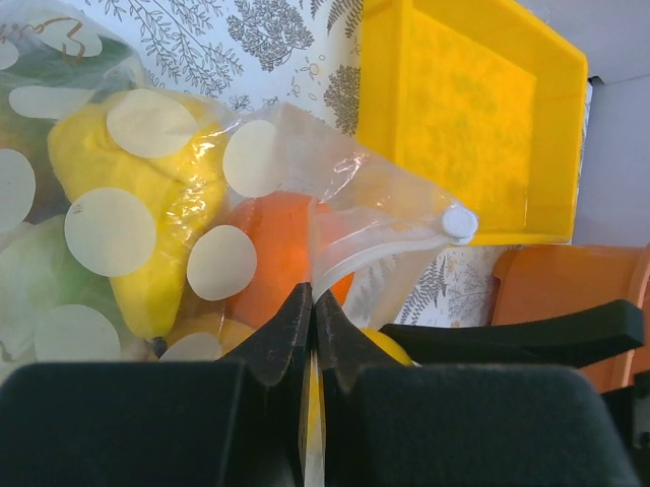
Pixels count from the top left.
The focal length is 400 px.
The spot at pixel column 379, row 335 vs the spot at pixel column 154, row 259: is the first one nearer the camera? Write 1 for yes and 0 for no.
0

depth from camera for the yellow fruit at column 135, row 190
5.8 in

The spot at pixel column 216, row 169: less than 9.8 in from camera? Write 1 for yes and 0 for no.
1

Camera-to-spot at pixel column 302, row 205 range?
6.8 in

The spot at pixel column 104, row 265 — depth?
5.8 in

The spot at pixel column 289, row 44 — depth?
12.2 in

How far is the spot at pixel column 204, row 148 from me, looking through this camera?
6.3 in

